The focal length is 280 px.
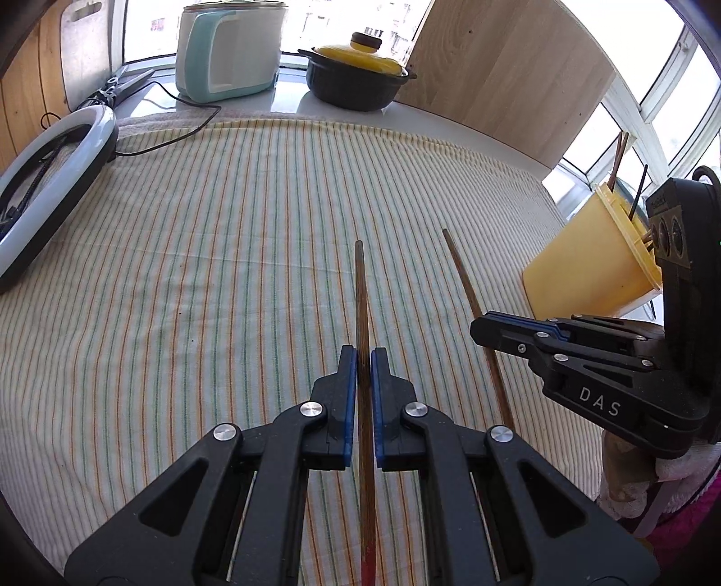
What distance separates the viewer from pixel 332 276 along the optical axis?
0.651 ft

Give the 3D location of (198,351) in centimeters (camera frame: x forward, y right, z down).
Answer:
(14.0, -9.6, 3.9)

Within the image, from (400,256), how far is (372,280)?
0.124ft

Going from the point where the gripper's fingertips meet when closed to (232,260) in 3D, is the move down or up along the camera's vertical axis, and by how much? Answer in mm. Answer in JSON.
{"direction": "up", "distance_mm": 52}

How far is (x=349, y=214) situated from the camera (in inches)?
9.32

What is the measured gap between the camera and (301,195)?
0.230 metres

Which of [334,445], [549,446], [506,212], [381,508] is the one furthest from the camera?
[506,212]

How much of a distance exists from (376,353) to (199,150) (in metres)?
0.260

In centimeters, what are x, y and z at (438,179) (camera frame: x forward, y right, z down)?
(31.8, 9.6, -13.1)

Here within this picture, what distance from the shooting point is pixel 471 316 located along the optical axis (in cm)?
22.0

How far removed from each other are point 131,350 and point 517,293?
0.332m

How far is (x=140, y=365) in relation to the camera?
12.2cm

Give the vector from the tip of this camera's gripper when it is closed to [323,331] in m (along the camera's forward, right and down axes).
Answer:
(0.044, -0.024, -0.006)

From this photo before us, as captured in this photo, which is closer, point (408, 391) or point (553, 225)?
point (408, 391)

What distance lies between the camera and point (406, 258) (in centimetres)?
23.1

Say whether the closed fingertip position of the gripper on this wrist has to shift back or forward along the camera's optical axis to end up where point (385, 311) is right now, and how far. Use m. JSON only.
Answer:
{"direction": "forward", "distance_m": 0.066}

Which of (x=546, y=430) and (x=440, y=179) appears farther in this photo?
(x=440, y=179)

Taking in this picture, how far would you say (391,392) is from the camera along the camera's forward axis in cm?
8.8

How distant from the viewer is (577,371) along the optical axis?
0.268ft

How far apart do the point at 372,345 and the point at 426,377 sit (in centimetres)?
4.4

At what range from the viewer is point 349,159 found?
0.281 metres

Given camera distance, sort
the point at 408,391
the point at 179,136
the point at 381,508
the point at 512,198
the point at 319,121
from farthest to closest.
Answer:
the point at 512,198, the point at 319,121, the point at 179,136, the point at 381,508, the point at 408,391

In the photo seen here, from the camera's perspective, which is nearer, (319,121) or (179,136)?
(179,136)

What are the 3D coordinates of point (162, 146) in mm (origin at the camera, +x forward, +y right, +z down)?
(198, -197, -138)

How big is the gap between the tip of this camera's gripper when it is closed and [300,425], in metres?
0.063

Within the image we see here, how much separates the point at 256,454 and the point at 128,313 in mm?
144

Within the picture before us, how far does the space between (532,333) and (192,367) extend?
193mm
